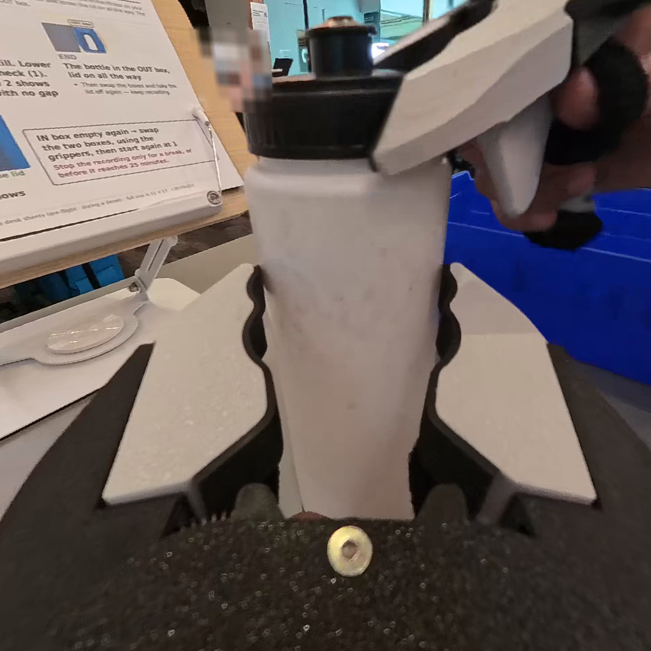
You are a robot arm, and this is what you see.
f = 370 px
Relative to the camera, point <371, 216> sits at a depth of 10 centimetres.
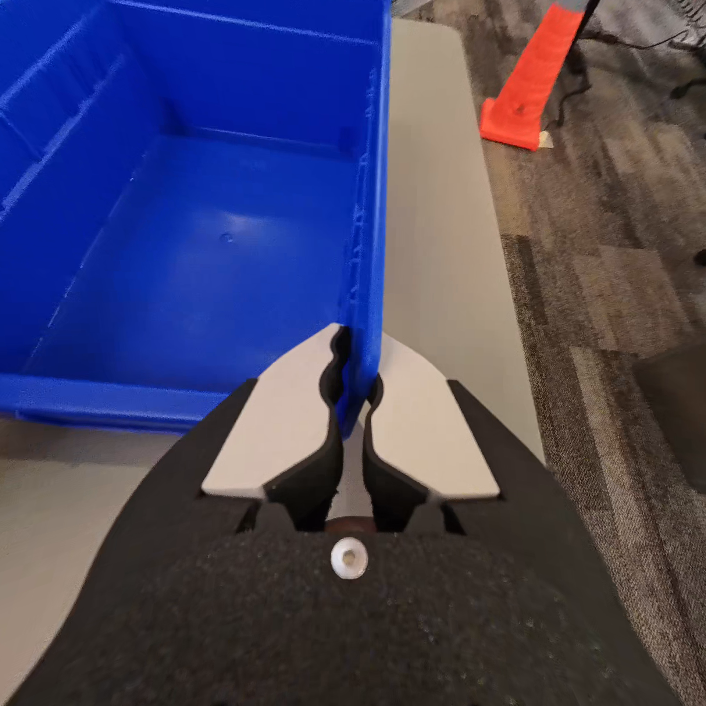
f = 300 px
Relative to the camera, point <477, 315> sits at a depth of 23 centimetres.
